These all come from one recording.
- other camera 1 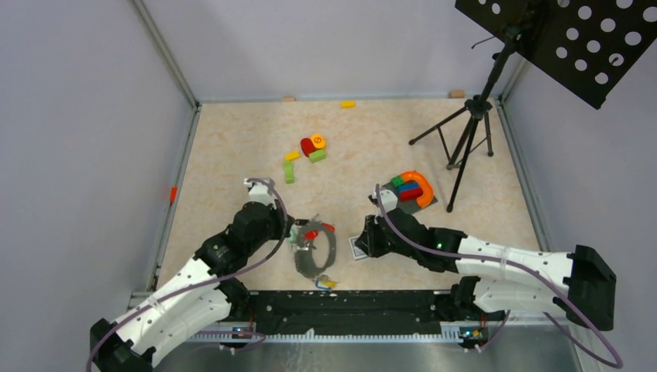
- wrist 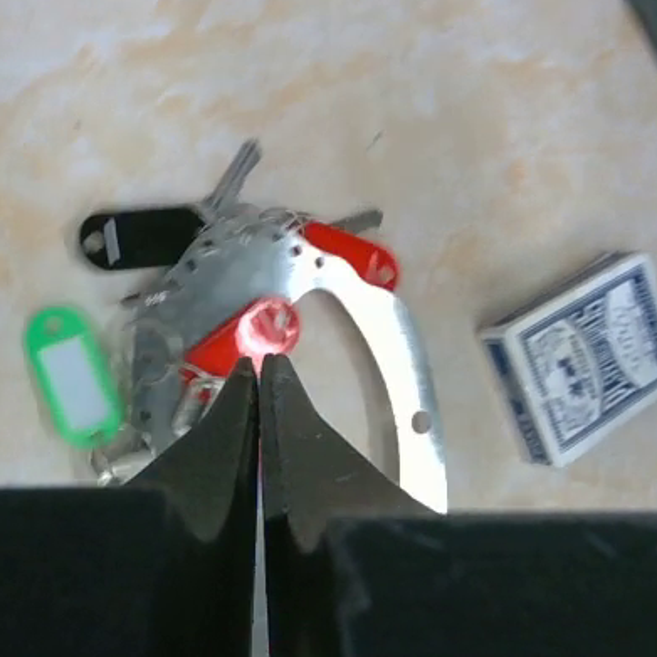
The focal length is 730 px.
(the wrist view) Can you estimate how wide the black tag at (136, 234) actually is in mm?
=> About 21 mm, judging by the image.
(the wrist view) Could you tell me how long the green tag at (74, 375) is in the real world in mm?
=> around 49 mm
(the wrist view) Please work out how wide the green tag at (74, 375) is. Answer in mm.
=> 23 mm, roughly.
